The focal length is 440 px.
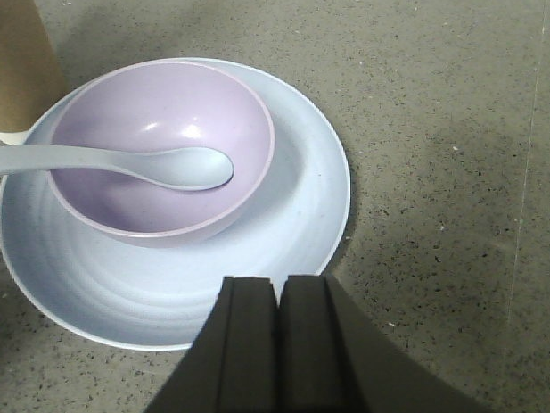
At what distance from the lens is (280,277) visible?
10.62 inches

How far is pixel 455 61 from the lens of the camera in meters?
0.402

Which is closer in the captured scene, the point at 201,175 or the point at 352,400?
the point at 352,400

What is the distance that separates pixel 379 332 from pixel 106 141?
0.848ft

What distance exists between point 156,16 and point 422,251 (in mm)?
321

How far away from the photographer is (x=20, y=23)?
26.0 cm

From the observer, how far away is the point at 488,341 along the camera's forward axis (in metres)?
0.272

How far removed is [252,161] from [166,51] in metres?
0.170

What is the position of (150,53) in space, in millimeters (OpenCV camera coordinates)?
(-110, -136, 391)

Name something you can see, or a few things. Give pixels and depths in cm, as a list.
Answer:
- light blue plate (296,223): 29.4 cm
- purple bowl (163,143): 31.9 cm
- grey speckled counter (439,125): 36.0 cm
- pale spoon (127,165): 27.2 cm

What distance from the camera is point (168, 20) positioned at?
415 mm

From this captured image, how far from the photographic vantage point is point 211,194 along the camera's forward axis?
0.304 metres

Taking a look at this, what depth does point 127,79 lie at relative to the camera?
296 mm

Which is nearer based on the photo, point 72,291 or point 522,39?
point 72,291

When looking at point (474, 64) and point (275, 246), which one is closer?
point (275, 246)

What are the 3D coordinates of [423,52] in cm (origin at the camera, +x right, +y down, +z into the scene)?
(13.8, -14.3, 40.8)

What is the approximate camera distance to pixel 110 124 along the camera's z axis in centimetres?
29.8

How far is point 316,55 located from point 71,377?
313 mm
